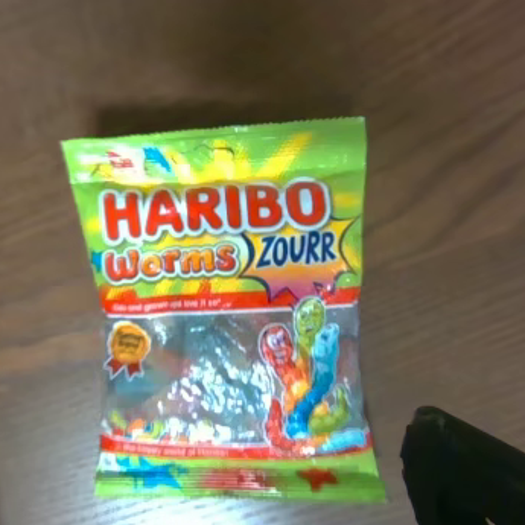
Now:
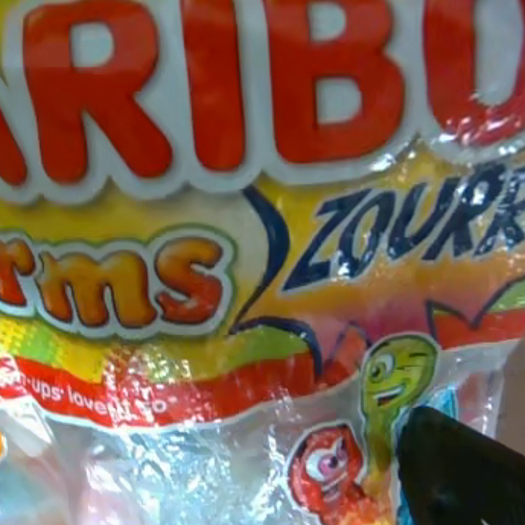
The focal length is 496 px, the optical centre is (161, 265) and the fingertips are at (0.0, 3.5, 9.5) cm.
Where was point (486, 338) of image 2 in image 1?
[340, 301]
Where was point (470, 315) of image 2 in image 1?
[329, 288]
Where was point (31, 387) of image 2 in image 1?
[169, 305]
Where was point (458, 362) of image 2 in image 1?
[334, 315]
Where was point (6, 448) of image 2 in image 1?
[150, 346]
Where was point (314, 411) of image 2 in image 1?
[269, 317]
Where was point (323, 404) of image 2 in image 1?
[273, 315]
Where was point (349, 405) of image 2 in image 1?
[286, 321]
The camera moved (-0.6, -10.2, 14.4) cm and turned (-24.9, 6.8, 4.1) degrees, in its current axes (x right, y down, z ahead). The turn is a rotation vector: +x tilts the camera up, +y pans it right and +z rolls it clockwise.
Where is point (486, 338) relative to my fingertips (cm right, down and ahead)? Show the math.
Match in image 1: (340, 301)
Lens distortion: small
Corrected for the turn = (340, 301) rotated by (24.9, -6.8, -4.1) degrees = (279, 68)
Shift in y = 68 - 338 = -270 px
Pixels from centre = 68 - 265 = -197 px
Depth = (focal length * move down - pixels from centre * move ahead) / shift = (496 * (-10.2) - (-197) * 14.4) / (-270) = (-5059.2 - (-2836.8)) / (-270) = -2222.4 / (-270) = 8.2 cm
Right of the camera = (x - centre x) * depth / focal length = (486 - 161) * 8.2 / 496 = 5.4 cm
Down from the camera = (y - centre y) * depth / focal length = (338 - 265) * 8.2 / 496 = 1.2 cm
Offset = (right, down, depth) - fingertips = (5.4, 1.2, 8.2) - (0.0, 3.5, 9.5) = (5.4, -2.3, -1.3) cm
Between the fingers? no
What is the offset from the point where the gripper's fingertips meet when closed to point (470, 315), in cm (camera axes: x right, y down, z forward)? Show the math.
Match in image 1: (329, 288)
Lens distortion: small
Corrected for the turn = (329, 288) rotated by (24.9, -6.8, -4.1) degrees = (269, 54)
Shift in y = 54 - 315 = -261 px
Pixels from centre = 54 - 265 = -211 px
Depth = (focal length * move down - pixels from centre * move ahead) / shift = (496 * (-10.2) - (-211) * 14.4) / (-261) = (-5059.2 - (-3038.4)) / (-261) = -2020.8 / (-261) = 7.7 cm
Right of the camera = (x - centre x) * depth / focal length = (470 - 161) * 7.7 / 496 = 4.8 cm
Down from the camera = (y - centre y) * depth / focal length = (315 - 265) * 7.7 / 496 = 0.8 cm
Offset = (right, down, depth) - fingertips = (4.8, 0.8, 7.7) - (0.0, 3.5, 9.5) = (4.8, -2.7, -1.8) cm
Between the fingers? no
